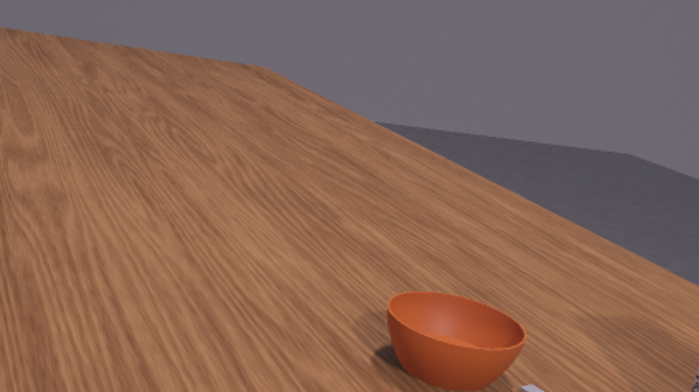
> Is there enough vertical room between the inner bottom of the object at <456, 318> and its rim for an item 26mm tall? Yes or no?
No.
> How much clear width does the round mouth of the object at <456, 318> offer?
62mm.
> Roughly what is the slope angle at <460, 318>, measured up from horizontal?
69°.
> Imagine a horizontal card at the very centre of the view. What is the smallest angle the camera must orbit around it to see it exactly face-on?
77°.
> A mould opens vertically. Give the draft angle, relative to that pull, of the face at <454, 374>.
28°.
